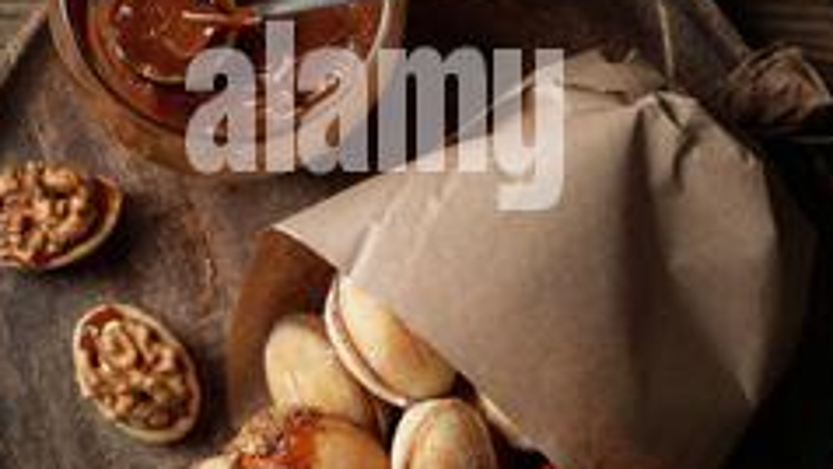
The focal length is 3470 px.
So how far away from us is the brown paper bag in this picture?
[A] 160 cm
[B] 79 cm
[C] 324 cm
B
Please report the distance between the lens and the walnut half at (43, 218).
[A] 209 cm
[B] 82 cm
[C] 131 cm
B
